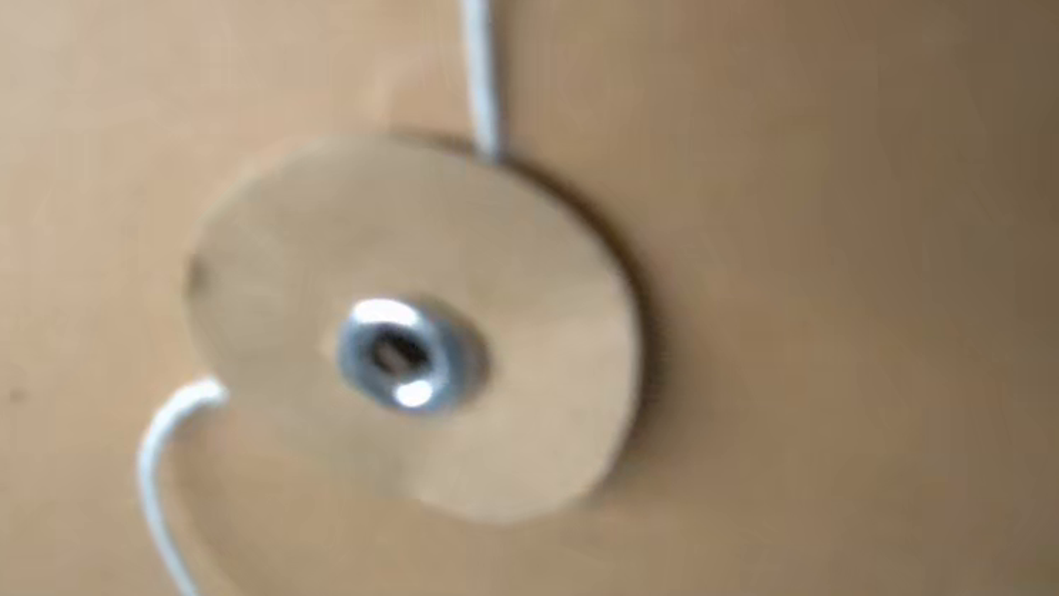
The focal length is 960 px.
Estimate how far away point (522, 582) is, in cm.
7.9
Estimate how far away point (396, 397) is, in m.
0.061
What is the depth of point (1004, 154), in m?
0.044
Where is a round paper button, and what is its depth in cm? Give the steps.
Location: (415, 338)
Edge pixels: (196, 247), (638, 391)
Size in pixels = √((638 - 196)² + (391 - 247)²) = 465 px
Actual size ≈ 2.8 cm
Depth = focal length × actual size / size in pixels = 960 × 2.8 / 465 = 5.8 cm
